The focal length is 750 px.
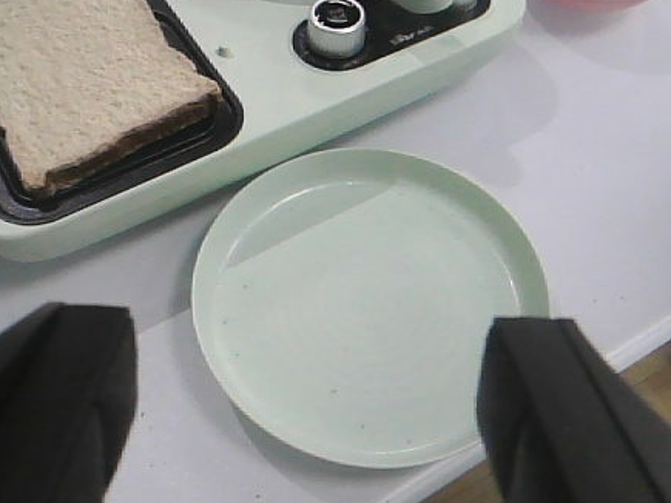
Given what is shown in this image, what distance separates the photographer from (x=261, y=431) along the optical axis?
370mm

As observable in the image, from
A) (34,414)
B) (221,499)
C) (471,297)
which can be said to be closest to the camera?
(34,414)

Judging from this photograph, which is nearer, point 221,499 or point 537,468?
point 537,468

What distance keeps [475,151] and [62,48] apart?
0.251 m

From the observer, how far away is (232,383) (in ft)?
1.220

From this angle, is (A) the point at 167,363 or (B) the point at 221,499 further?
(A) the point at 167,363

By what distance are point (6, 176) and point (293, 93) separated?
0.508ft

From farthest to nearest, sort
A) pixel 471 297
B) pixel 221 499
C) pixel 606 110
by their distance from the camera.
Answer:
pixel 606 110 → pixel 471 297 → pixel 221 499

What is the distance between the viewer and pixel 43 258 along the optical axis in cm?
37.8

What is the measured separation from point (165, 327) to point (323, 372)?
0.086 metres

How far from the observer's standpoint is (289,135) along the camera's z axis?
0.408 m

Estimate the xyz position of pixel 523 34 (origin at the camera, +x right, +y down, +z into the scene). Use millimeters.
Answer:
(134, -155, 534)

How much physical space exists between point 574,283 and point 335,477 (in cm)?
17.1

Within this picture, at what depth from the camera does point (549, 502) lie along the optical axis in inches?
3.36

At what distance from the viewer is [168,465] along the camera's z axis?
36.0 centimetres

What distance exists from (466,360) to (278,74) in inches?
7.27

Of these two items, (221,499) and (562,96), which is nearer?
(221,499)

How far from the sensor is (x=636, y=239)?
443mm

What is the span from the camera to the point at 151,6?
0.444 meters

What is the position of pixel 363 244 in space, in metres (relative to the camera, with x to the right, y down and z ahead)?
(0.016, -0.004, 0.424)

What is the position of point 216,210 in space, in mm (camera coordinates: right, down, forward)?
(-69, -24, 438)

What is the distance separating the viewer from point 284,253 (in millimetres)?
418

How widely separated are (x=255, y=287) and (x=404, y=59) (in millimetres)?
156
